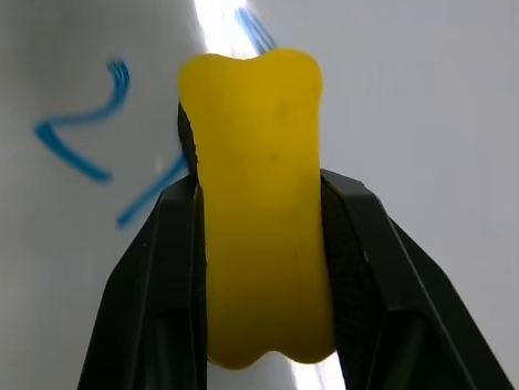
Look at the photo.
> will need to grip the eraser, how wide is it
Use m.
0.023 m
> Need to know how long the eraser is before moving on. Use m.
0.058 m
> Say the depth of the eraser. Use m.
0.084 m
> Find the distance between the drawings and the eraser. Use m.
0.063 m
